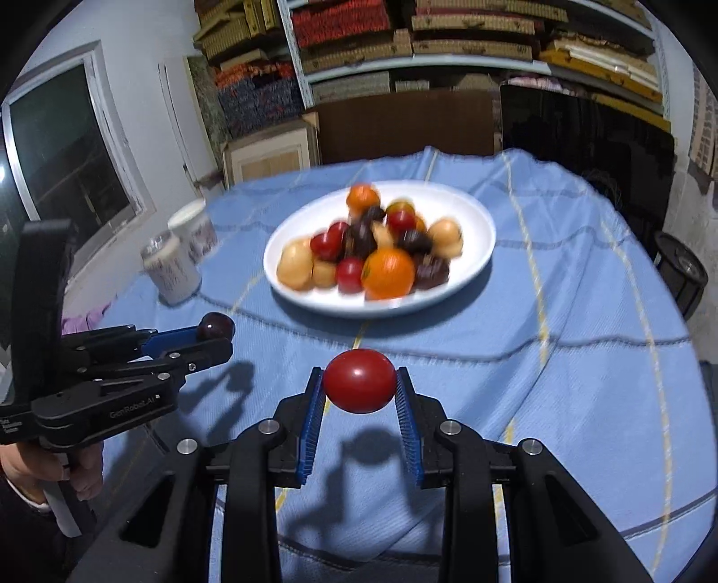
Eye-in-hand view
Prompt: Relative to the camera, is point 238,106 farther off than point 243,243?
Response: yes

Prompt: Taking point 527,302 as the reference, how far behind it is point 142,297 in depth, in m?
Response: 0.140

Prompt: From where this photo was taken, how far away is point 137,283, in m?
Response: 0.403

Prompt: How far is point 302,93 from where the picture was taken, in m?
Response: 1.071

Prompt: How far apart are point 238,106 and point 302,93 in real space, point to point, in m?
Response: 0.477

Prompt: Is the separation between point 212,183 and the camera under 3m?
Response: yes

